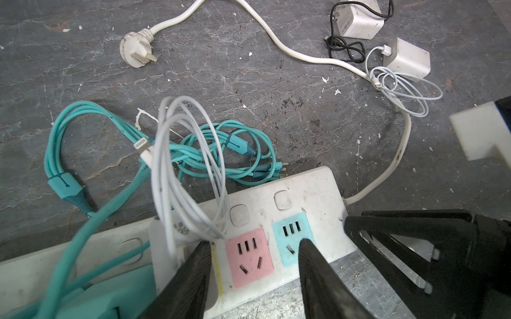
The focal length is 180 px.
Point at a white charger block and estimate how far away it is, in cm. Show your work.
Position in the image: (408, 59)
Endpoints: (391, 52), (430, 70)
Apparent span = √((430 - 391)² + (70 - 52)²) = 43 px
Real span ≈ 6.3 cm
Depth = focal length × real span / apparent span = 180 × 6.3 / 43 = 26.4 cm
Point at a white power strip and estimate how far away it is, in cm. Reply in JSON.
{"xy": [306, 193], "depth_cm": 17.1}
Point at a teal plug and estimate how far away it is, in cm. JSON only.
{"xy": [62, 183], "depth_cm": 15.4}
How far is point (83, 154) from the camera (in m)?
0.172
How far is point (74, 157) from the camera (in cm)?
17.0
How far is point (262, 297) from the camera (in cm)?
16.5
